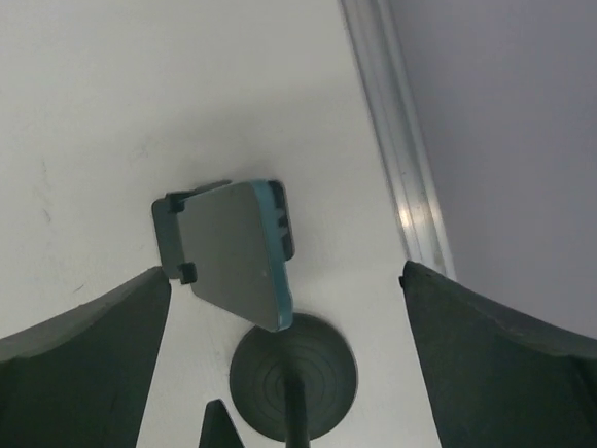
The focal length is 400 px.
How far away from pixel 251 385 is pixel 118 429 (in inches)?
9.59

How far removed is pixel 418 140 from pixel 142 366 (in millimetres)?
315

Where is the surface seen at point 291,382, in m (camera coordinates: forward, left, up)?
(0.326, 0.006, -0.129)

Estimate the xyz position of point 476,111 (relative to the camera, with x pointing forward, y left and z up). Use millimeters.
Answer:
(277, -122, 77)

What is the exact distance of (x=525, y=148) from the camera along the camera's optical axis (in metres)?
0.238

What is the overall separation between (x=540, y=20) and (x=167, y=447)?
407mm

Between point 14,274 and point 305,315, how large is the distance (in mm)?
250

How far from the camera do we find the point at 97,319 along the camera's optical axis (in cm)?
9.3

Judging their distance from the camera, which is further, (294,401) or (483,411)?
(294,401)

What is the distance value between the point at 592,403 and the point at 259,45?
0.333 metres

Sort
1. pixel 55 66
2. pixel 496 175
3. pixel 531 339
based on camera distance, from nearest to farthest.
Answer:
pixel 531 339 → pixel 496 175 → pixel 55 66

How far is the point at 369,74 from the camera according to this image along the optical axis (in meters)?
0.347

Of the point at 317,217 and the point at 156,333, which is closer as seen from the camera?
the point at 156,333

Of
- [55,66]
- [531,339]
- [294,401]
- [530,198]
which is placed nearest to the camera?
[531,339]

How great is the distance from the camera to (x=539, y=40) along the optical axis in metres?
0.206

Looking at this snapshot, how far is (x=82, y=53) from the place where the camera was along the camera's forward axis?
0.327 meters

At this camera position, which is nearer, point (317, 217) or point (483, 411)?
point (483, 411)

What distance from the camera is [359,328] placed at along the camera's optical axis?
34.6cm

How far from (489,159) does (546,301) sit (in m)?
0.100

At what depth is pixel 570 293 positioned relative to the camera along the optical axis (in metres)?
0.235

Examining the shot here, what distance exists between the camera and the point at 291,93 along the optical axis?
0.335 m

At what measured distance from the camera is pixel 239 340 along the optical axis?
0.343 m

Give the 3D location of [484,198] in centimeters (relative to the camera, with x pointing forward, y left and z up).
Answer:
(29.6, -13.6, 1.9)
